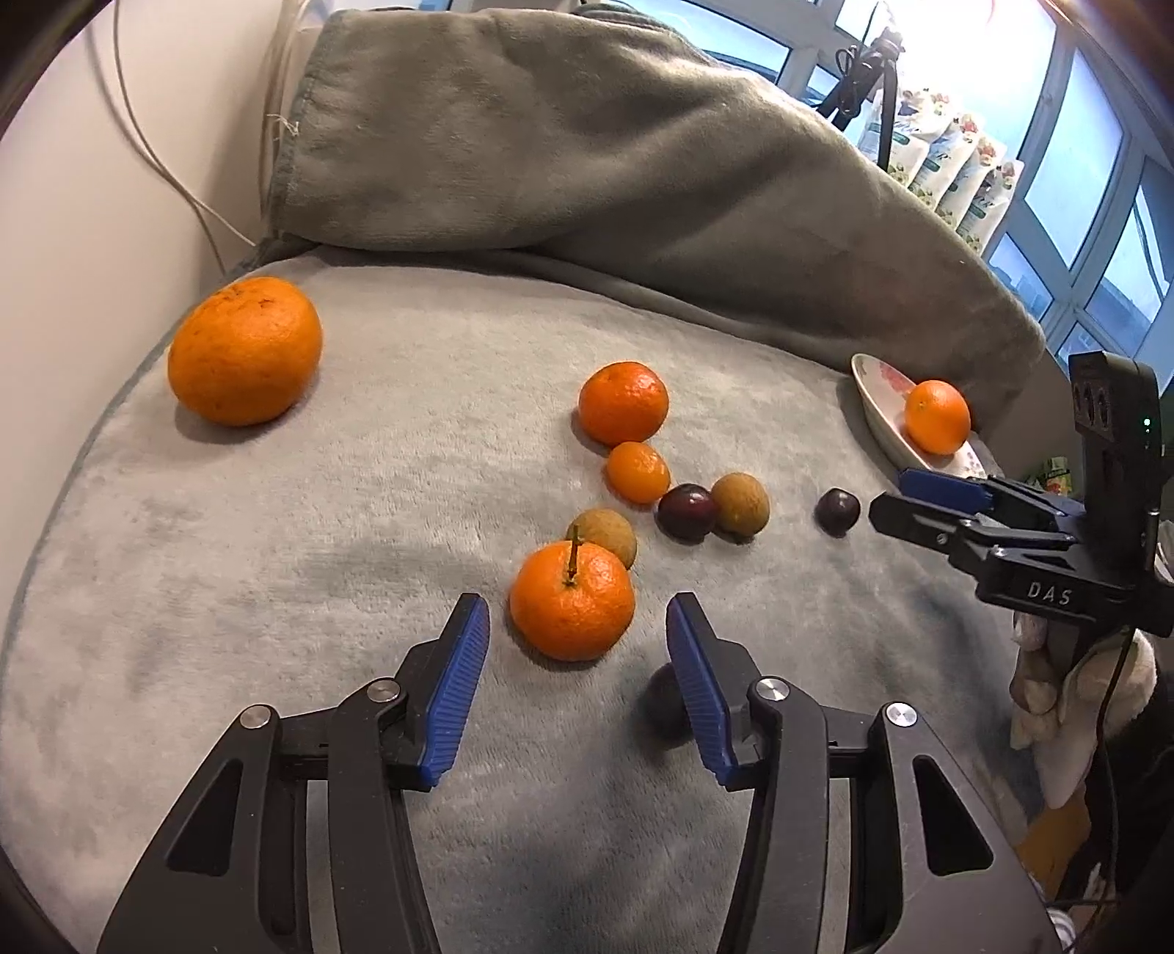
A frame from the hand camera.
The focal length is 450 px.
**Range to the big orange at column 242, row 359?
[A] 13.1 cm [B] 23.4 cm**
[A]

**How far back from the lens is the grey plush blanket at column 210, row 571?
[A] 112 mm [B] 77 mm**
[A]

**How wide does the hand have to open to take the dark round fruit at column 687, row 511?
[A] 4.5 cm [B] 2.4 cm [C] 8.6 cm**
[B]

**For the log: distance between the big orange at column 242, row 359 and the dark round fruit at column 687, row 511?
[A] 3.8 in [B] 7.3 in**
[B]

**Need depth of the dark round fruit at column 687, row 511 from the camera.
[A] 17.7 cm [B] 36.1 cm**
[A]

